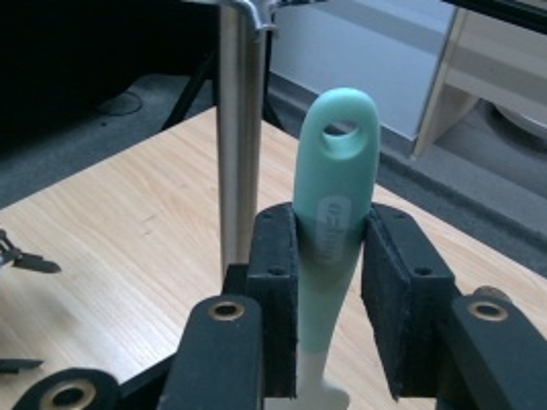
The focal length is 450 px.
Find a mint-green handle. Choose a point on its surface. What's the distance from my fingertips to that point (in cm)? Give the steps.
Where the fingertips would meet: at (326, 237), depth ≈ 11.2 cm
Mint-green handle: at (337, 158), depth ≈ 9.2 cm
Forward = object depth − fingertip depth = 9.2 − 11.2 = -2.0 cm
Right of the fingertips ≈ 0.1 cm
Down from the fingertips ≈ -1.8 cm
Total distance = √(forward² + right² + down²) = √((-2.0)² + 0.1² + (-1.8)²) = 2.7 cm
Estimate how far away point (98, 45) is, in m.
1.56
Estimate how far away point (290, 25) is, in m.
1.82
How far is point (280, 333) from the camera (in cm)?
7.8
